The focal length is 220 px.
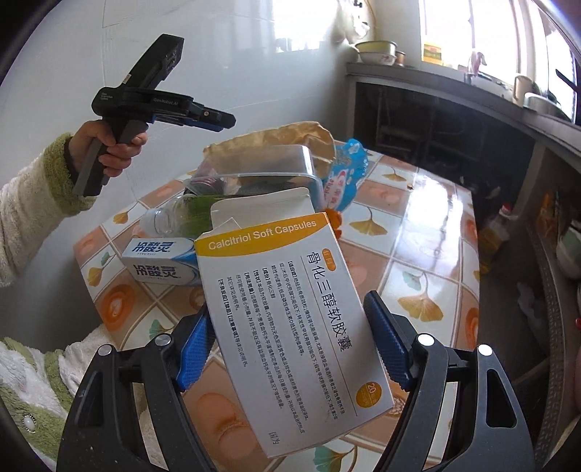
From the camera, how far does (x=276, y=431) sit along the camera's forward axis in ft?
0.24

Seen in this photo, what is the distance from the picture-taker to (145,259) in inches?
8.07

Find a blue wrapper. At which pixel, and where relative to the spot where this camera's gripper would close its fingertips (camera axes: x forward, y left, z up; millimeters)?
[348,170], offset (171, -73, 138)

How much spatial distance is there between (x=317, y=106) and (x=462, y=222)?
0.76 meters

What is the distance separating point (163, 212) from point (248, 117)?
0.46m

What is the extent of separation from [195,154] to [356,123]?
922mm

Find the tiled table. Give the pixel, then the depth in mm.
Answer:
[417,232], 279 mm

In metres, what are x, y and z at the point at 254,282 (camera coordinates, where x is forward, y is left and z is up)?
(0.105, 0.020, -0.019)

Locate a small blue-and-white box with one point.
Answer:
(159, 261)

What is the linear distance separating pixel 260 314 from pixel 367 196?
30.7 centimetres

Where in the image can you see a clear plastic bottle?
(171, 217)

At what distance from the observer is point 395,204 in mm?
333

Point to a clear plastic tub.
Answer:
(261, 167)

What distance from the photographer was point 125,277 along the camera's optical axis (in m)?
0.23

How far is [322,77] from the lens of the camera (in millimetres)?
752

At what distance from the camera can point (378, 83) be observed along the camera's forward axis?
0.84 meters

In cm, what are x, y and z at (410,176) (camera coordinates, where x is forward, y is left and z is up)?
(41.7, -24.2, 13.9)

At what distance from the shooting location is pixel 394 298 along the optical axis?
0.20 metres

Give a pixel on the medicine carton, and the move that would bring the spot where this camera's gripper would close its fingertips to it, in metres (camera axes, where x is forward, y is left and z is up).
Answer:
[287,327], offset (-0.033, 0.005, -0.002)

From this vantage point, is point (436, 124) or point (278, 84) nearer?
point (278, 84)

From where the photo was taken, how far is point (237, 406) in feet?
0.43

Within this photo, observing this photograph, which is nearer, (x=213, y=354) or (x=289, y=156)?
(x=213, y=354)

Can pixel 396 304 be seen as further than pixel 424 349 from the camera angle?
Yes
